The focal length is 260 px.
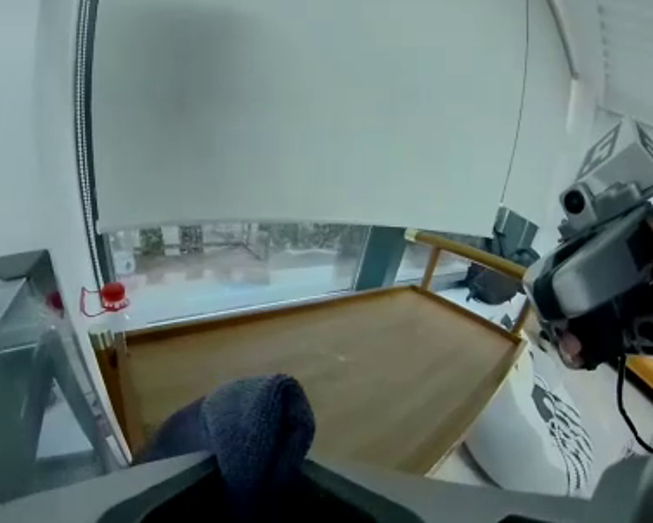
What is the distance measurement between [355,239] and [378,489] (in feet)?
3.34

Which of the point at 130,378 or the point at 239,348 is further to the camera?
the point at 239,348

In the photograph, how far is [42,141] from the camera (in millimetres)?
147

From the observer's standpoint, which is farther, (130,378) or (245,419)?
(130,378)

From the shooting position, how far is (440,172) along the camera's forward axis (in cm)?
92.5

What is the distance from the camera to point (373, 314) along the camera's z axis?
481 millimetres

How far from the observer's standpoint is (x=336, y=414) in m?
0.24

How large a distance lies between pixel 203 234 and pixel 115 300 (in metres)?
0.68

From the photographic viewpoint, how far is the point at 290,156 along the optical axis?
54.3cm

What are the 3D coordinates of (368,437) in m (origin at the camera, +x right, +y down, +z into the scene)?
(0.049, 0.166, 0.222)

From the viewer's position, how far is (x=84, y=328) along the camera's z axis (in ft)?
0.72

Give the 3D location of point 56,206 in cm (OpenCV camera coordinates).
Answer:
(-27.7, -7.7, 18.8)

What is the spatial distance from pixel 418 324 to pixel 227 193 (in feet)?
1.42

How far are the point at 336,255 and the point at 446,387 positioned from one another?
2.492 feet

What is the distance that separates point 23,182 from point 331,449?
36.8cm

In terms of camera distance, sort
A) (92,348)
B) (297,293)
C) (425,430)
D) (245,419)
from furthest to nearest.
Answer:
(297,293) → (425,430) → (92,348) → (245,419)

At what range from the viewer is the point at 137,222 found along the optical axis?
1.252 feet

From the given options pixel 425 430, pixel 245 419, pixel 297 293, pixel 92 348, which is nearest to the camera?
pixel 245 419

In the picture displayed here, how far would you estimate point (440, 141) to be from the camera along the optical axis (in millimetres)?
870

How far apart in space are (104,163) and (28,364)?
0.37 meters

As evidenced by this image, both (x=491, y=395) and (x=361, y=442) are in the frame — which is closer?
(x=361, y=442)

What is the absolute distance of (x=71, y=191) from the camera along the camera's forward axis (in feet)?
0.88

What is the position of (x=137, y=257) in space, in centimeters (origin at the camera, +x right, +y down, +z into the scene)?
(-65.3, -4.2, 77.0)
